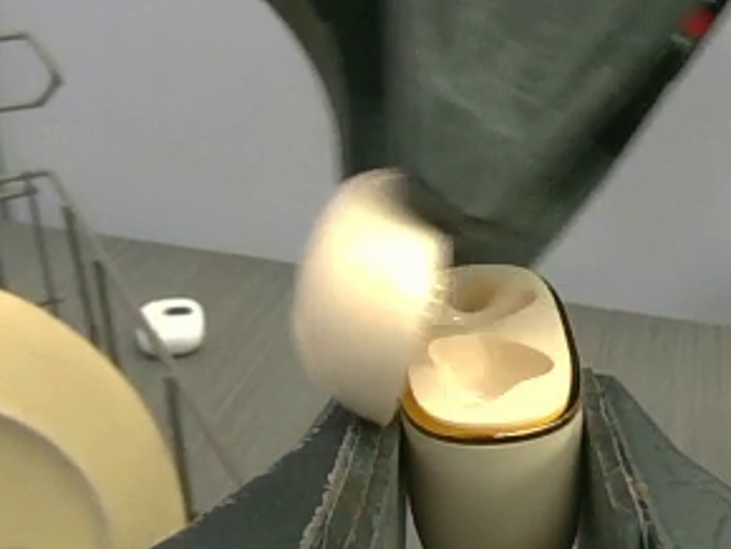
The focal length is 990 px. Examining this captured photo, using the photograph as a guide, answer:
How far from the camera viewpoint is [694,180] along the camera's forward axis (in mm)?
750

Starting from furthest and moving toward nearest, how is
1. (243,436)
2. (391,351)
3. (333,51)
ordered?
(243,436) → (333,51) → (391,351)

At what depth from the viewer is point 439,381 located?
0.120 m

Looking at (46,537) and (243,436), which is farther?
(243,436)

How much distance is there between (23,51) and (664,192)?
549mm

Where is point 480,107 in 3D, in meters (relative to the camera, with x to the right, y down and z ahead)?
(0.014, -0.020, 0.117)

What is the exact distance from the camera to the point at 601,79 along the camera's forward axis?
0.121 metres

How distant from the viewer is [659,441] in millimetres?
108

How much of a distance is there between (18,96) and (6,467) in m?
0.623

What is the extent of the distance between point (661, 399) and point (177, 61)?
18.81 inches

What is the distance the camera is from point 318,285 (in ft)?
0.390

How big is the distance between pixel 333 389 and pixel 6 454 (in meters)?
0.260

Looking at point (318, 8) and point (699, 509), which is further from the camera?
point (318, 8)

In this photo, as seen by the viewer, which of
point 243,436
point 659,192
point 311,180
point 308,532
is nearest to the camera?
point 308,532

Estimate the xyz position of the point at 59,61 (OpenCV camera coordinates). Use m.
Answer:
(-0.255, -0.180, 0.880)

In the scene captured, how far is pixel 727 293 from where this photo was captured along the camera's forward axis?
2.571ft

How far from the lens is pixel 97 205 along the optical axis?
36.56 inches

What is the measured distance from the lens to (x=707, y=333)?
2.392 ft

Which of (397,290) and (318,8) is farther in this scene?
(318,8)

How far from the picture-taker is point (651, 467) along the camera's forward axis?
9.9 centimetres

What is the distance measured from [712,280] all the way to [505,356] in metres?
0.713

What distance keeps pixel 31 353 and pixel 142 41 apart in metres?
0.537

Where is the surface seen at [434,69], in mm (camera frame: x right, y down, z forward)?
(8, -25, 119)
